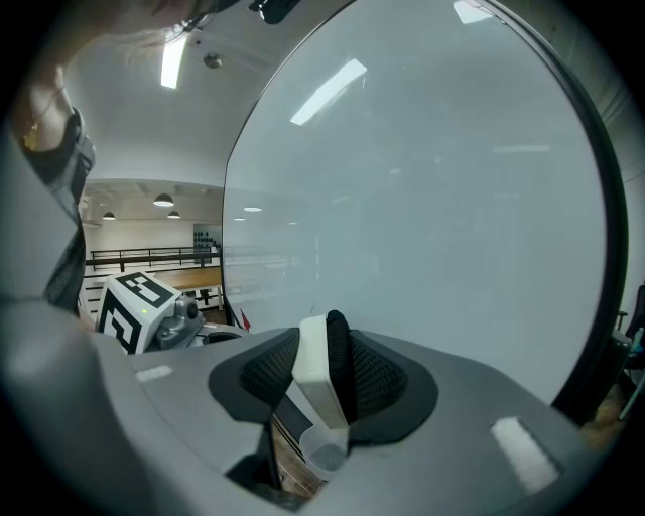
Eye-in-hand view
Point to the eraser. (313,382)
In three-dimensional space, how far apart are pixel (447,259) and pixel (211,310) in inches? No need to be exact. Reply in plain English. ~121 inches
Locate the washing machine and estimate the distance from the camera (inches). I don't see a washing machine.
Looking at this photo, what's the depth of pixel (352,118) in inches? No need to be exact. Reply in plain English. That's 5 inches.
